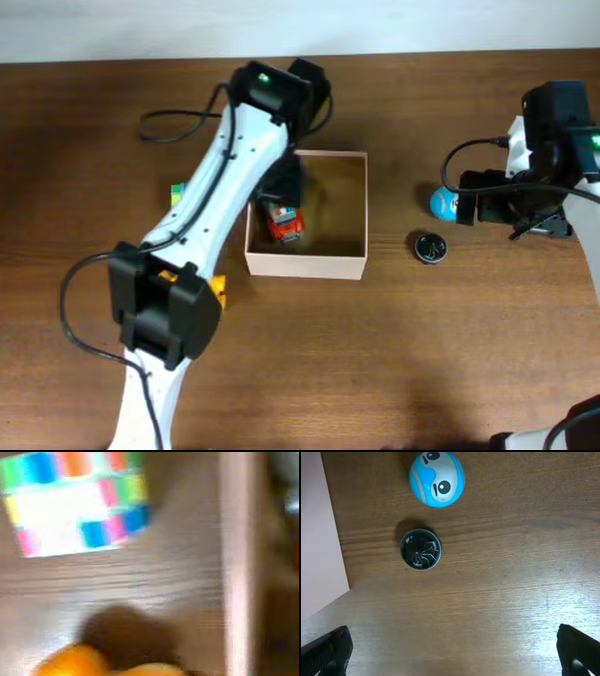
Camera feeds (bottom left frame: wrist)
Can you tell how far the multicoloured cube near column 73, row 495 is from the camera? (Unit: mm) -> Estimated at 196 mm.
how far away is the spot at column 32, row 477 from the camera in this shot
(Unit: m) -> It's 0.199 m away.
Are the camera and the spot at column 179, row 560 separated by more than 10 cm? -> yes
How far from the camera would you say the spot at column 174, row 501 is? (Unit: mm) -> Roughly 231 mm from the viewpoint.
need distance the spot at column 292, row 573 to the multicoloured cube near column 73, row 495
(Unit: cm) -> 13.7 cm or so.
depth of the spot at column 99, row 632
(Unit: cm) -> The camera is 29.5 cm from the spot at column 99, row 632.
